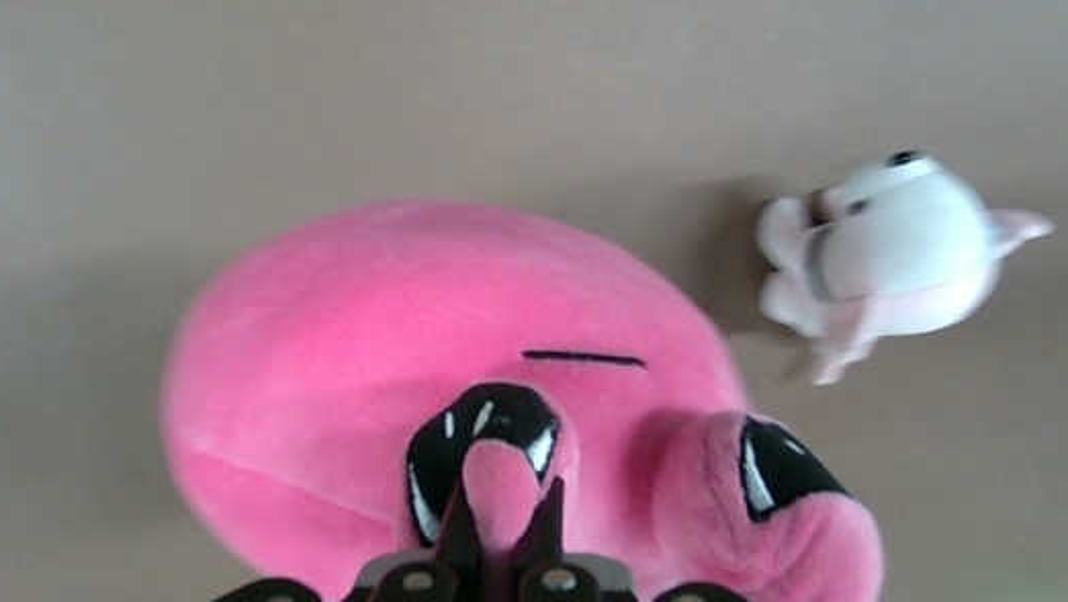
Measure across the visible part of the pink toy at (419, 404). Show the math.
Actual size ≈ 14.3 cm
Endpoints: (166, 381), (796, 439)
Apparent size = √((796 - 166)² + (439 - 381)²) = 633 px
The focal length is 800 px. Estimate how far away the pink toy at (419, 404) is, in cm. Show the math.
Depth = focal length · actual size / apparent size = 800 · 14.3 / 633 = 18.1 cm
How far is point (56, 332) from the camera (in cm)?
47.2
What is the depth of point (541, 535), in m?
0.135
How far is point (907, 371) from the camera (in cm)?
66.6
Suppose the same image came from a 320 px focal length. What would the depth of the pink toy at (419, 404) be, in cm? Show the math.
Depth = focal length · actual size / apparent size = 320 · 14.3 / 633 = 7.2 cm
